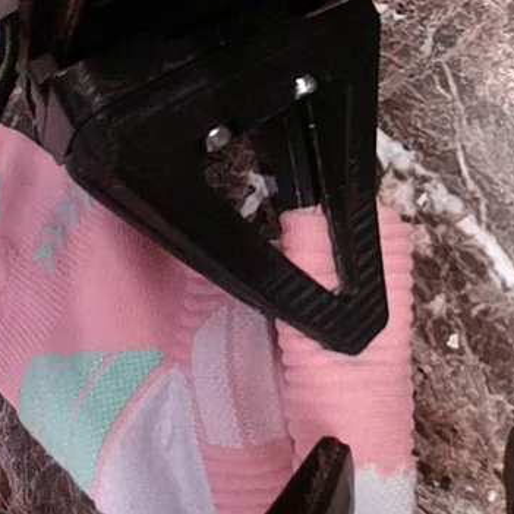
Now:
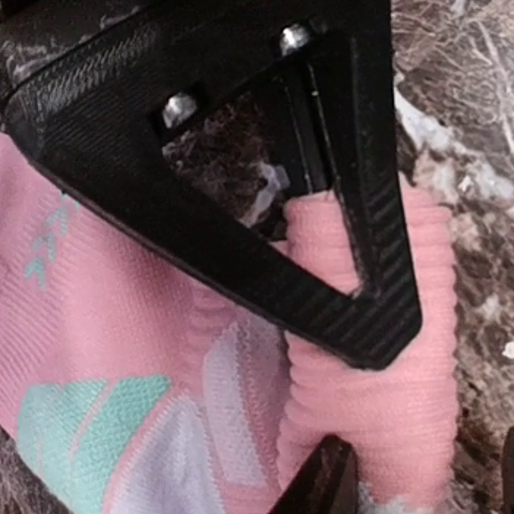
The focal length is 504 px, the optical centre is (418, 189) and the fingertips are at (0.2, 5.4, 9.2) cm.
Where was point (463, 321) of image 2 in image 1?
[416, 315]
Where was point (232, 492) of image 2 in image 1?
[212, 454]
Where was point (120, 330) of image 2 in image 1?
[121, 309]
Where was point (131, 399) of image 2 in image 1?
[128, 369]
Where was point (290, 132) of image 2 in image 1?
[285, 154]
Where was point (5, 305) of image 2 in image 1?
[12, 285]
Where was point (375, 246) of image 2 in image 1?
[355, 253]
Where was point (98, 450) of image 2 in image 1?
[97, 412]
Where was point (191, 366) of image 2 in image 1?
[182, 343]
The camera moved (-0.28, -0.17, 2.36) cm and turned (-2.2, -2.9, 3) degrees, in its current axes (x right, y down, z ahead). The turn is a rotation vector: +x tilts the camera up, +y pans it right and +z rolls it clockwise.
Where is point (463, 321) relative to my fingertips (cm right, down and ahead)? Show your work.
Same point in image 1: (416, 315)
Lens distortion: small
Corrected for the turn = (416, 315) rotated by (2.2, 2.9, -3) degrees = (447, 294)
Shift in y = 294 - 321 = -27 px
Pixels from centre = 294 - 189 = 105 px
Depth = (focal length * move down - pixels from centre * move ahead) / shift = (504 * (-0.17) - 105 * 2.36) / (-27) = (-85.68 - 247.8) / (-27) = -333.48 / (-27) = 12.4 cm
Right of the camera = (x - centre x) * depth / focal length = (463 - 418) * 12.4 / 504 = 1.1 cm
Down from the camera = (y - centre y) * depth / focal length = (321 - 189) * 12.4 / 504 = 3.2 cm
From the fingertips = (right, down, depth) - fingertips = (1.1, 3.2, 12.4) - (0.2, 5.4, 9.2) = (0.9, -2.2, 3.2) cm
If I closed now, would that point be between the fingertips? no
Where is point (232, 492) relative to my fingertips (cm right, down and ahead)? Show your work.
Same point in image 1: (212, 454)
Lens distortion: too large to triangulate
Estimated depth ≈ 10.1 cm
Right of the camera ≈ -4.5 cm
Down from the camera ≈ 7.3 cm
From the fingertips = (right, down, depth) - fingertips = (-4.5, 7.3, 10.1) - (0.2, 5.4, 9.2) = (-4.7, 1.9, 0.9) cm
If I closed now, would that point be between the fingertips? no
